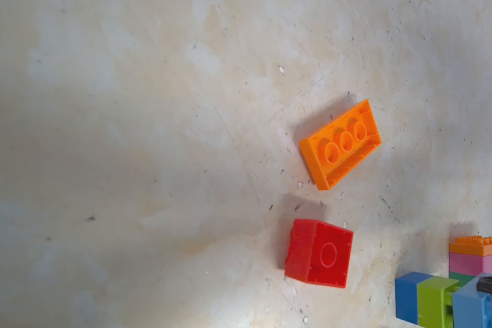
(1) If the photo is trimmed a little at a time from the top, which of the orange brick at pixel column 347, row 139 or the blue brick at pixel column 484, row 314 gets cut off first?
Solution: the orange brick
(2) If the blue brick at pixel column 484, row 314 were mistakenly moved to exactly where the orange brick at pixel column 347, row 139 is, would it shift to the left or right?
Solution: left
(3) Which arrow key, left or right, moves a cursor on this image from the orange brick at pixel column 347, row 139 toward the blue brick at pixel column 484, row 314?
Solution: right
